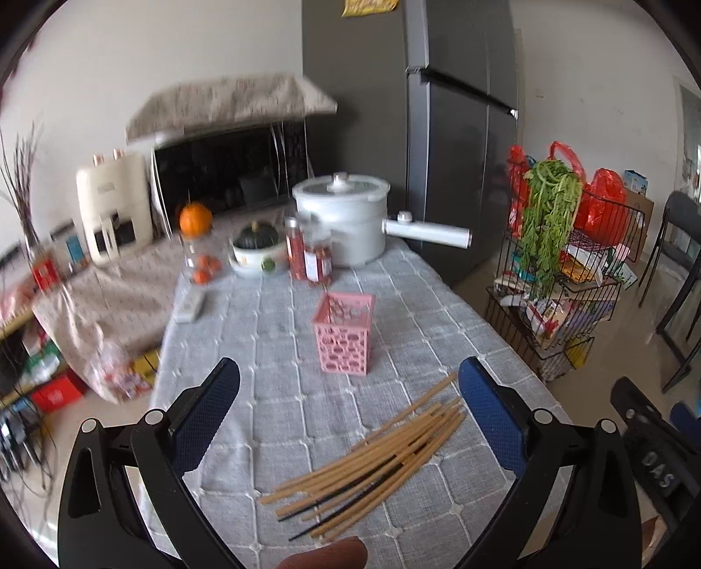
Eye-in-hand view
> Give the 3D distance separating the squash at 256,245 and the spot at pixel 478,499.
About 632 mm, straight-line.
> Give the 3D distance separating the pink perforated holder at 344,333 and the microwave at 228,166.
About 579 mm, straight-line.
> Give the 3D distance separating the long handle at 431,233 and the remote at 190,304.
About 558 mm, straight-line.
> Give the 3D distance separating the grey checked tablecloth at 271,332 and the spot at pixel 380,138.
About 645 mm, straight-line.
